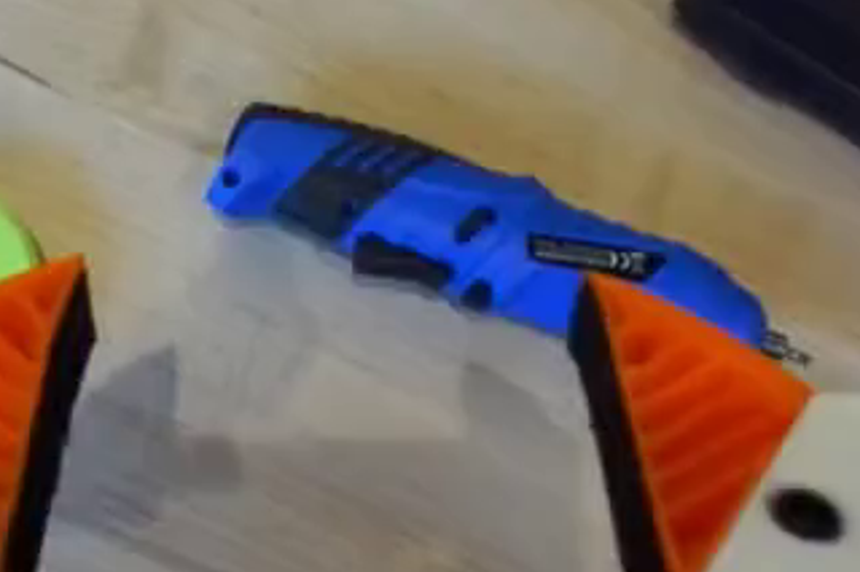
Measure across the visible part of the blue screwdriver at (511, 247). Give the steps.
True size ~ 19.2 cm
Endpoints: (224, 154), (771, 332)
Apparent size = sqrt((771 - 224)**2 + (332 - 154)**2) = 575 px
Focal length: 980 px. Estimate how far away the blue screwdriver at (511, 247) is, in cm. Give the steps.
Distance = focal length * true size / apparent size = 980 * 19.2 / 575 = 32.7 cm
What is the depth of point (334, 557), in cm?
34.3
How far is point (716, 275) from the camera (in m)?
0.329
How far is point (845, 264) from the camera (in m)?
0.407
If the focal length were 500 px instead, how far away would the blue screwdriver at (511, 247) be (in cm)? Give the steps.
Distance = focal length * true size / apparent size = 500 * 19.2 / 575 = 16.7 cm
